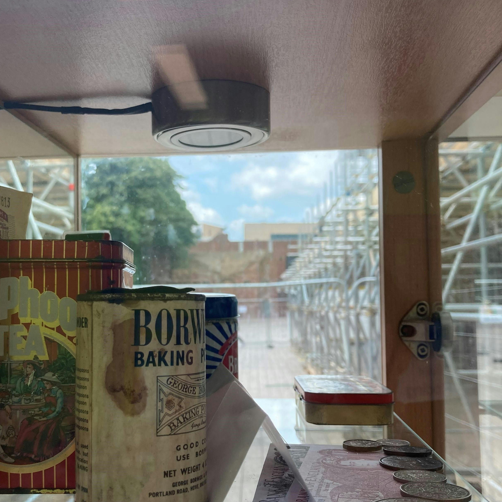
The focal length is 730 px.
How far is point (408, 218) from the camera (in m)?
0.552
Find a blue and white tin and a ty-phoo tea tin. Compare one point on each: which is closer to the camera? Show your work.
Blue and white tin: at (221, 333), depth ~ 39.9 cm
Ty-phoo tea tin: at (24, 359), depth ~ 33.0 cm
Compare the depths: 33.0 < 39.9
Answer: ty-phoo tea tin
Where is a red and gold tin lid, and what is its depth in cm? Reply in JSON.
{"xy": [46, 251], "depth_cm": 32.9}
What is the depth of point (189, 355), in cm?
29.1
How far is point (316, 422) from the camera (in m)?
0.454
